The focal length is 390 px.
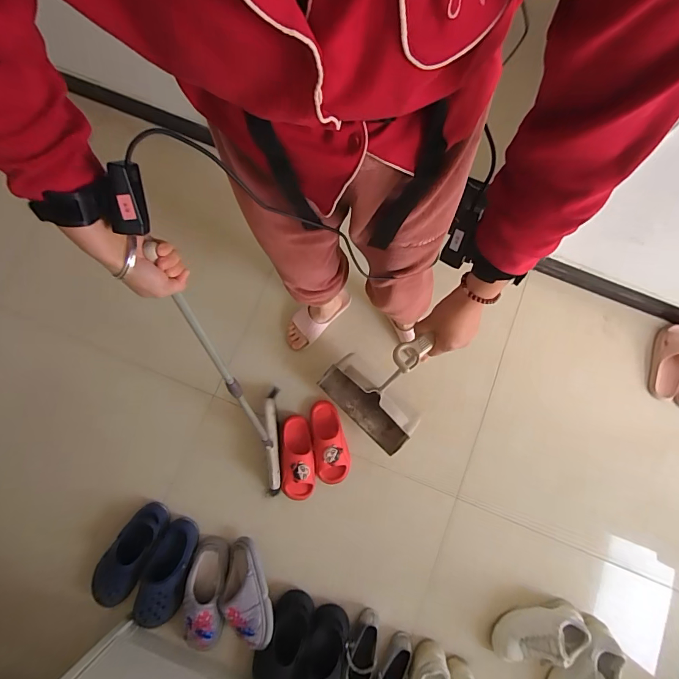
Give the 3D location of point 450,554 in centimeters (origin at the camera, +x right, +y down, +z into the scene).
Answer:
(32.6, 63.2, 115.3)

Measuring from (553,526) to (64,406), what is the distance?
1.916m

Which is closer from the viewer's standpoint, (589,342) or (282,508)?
(282,508)

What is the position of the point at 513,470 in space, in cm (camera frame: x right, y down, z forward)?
(54.7, 41.2, 123.2)

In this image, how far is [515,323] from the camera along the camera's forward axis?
1.333 m

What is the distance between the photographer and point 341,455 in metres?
1.154

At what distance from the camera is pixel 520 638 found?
1062mm

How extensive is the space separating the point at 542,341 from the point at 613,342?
0.828 feet

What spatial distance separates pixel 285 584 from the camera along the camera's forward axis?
3.681ft

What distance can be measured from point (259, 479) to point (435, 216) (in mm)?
998

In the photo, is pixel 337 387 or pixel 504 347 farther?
pixel 504 347

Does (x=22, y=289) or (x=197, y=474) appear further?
(x=22, y=289)

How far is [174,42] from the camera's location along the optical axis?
24.7 cm

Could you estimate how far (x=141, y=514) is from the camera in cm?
116.7

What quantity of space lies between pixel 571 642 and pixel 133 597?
3.968ft

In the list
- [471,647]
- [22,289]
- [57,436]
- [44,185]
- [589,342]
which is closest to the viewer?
[44,185]

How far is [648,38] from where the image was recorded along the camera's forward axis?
21.1cm

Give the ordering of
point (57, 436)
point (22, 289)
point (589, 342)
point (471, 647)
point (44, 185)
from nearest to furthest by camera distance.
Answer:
point (44, 185) → point (471, 647) → point (589, 342) → point (57, 436) → point (22, 289)

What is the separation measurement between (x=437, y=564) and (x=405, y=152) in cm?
115.5

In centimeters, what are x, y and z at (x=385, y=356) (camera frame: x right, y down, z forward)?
(14.7, 5.4, 125.2)

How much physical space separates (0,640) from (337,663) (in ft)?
3.482

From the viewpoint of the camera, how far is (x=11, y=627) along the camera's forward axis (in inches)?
49.12

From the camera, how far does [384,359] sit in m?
1.247
